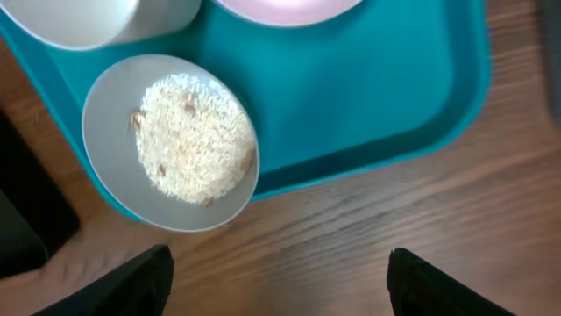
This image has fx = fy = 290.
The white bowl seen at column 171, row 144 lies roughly 150 mm from the fingertips.
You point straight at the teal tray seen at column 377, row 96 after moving 66 mm to the right and 25 mm up.
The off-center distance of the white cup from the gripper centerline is 89 mm to the left.
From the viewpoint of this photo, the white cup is 125 mm away.
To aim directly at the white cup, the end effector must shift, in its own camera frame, up.
